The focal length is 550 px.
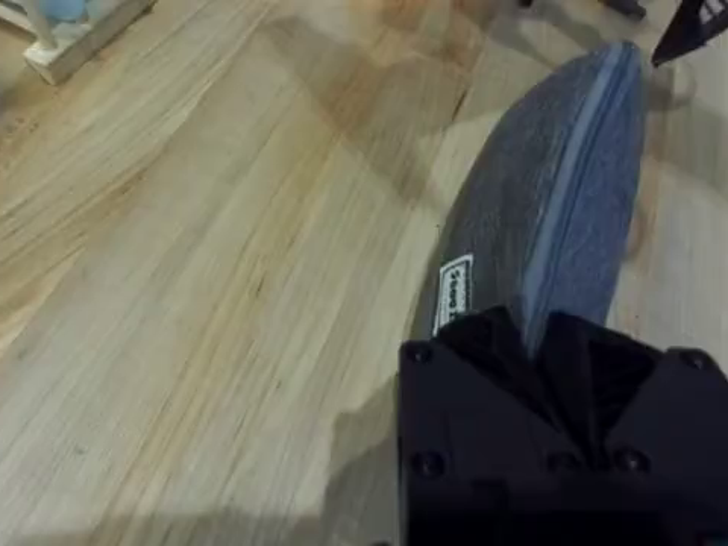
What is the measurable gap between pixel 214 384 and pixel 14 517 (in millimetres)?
85

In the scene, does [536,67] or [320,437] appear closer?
[320,437]

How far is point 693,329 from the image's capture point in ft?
0.962

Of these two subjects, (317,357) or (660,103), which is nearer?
(317,357)

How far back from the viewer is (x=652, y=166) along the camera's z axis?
0.347m

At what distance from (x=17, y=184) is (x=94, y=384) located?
0.114m

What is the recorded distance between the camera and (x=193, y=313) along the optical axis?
260 mm

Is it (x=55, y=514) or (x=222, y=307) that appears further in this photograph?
(x=222, y=307)

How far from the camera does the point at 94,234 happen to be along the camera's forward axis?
0.891ft

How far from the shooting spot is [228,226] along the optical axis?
284 millimetres

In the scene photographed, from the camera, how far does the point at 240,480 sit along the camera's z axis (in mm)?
229

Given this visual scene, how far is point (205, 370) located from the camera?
0.248 meters

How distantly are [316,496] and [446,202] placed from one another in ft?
0.555

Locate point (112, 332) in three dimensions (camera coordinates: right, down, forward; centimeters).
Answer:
(-11.1, 2.7, 25.0)

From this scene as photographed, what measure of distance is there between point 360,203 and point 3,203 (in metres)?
0.173

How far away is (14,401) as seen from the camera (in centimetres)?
23.2

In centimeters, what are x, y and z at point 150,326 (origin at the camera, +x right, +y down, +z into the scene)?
(-9.6, 2.4, 25.4)
